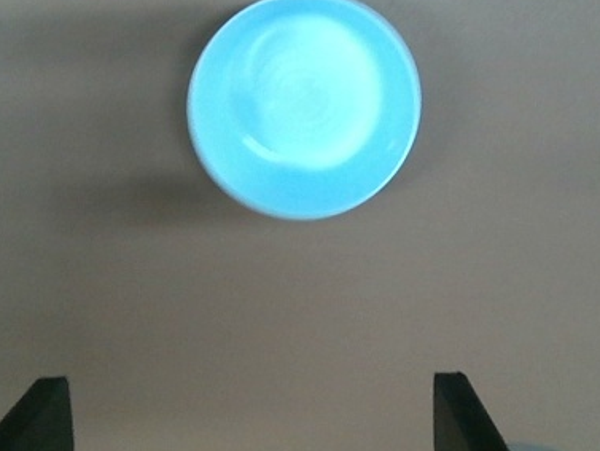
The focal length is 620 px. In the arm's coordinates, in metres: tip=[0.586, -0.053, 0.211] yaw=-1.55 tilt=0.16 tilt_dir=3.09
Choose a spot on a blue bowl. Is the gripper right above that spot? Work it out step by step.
Blue bowl: pixel (306, 86)
Going straight down, the gripper lands at: (275, 166)
Offset right in the image ~ 0.018 m
Offset up in the image ~ 0.045 m
Image right, in the arm's axes = (cos(yaw), sin(yaw)) = (cos(-1.55), sin(-1.55)) = (0.021, -1.000)
Image up, in the arm's axes = (-sin(yaw), cos(yaw)) = (1.000, 0.021)
Move = offset right * image right + offset up * image up = 0.018 * (0.021, -1.000) + 0.045 * (1.000, 0.021) = (0.045, -0.017) m
Goal = tip + move = (0.586, -0.053) + (0.045, -0.017) = (0.631, -0.070) m
Length of the move = sqrt(0.045**2 + (-0.017)**2) = 0.048 m
Lined up (within 0.02 m)? 0.048 >= 0.02, so no
